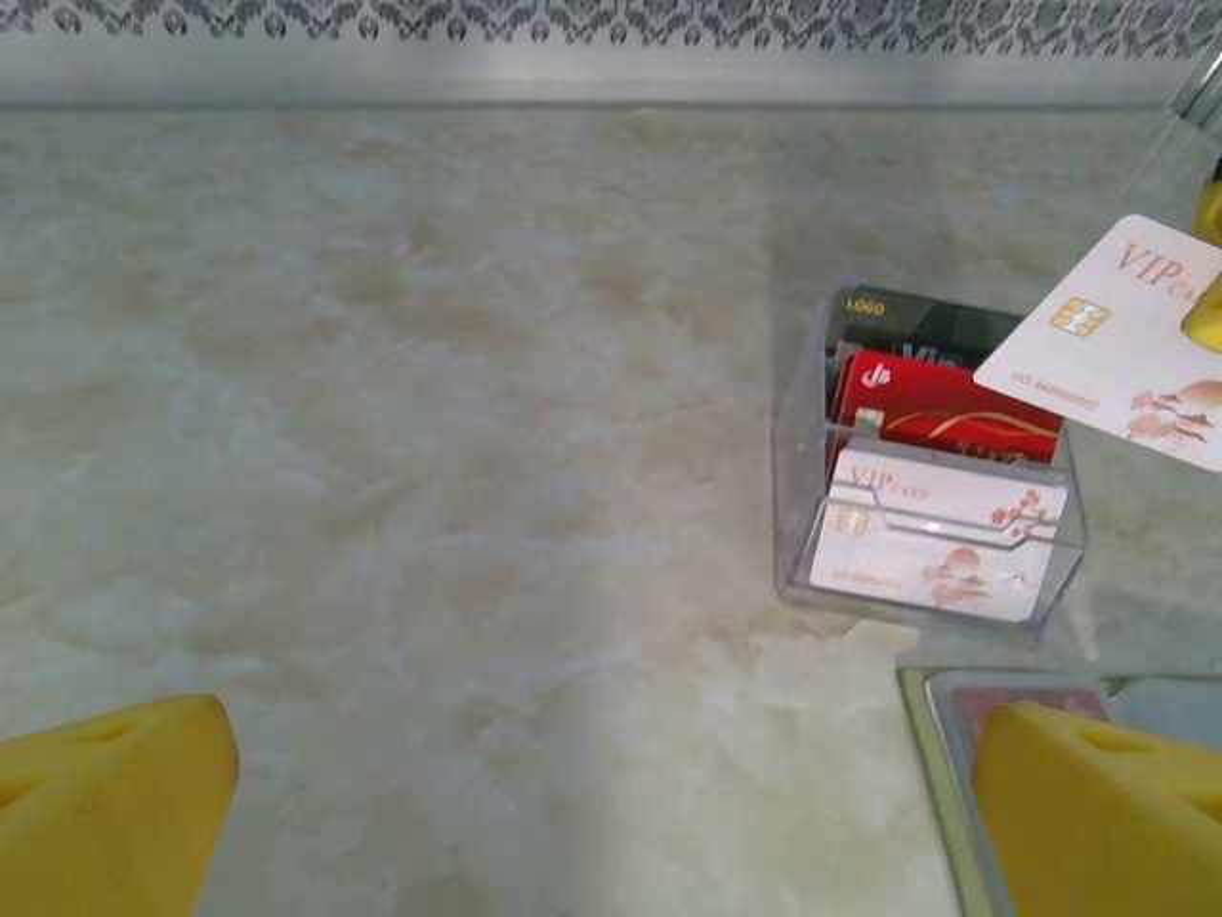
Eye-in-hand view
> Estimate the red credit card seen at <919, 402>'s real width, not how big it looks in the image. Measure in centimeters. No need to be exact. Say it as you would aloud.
three centimetres
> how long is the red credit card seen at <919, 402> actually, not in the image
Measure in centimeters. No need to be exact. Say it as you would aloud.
nine centimetres
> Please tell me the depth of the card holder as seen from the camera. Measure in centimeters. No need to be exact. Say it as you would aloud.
twenty-nine centimetres
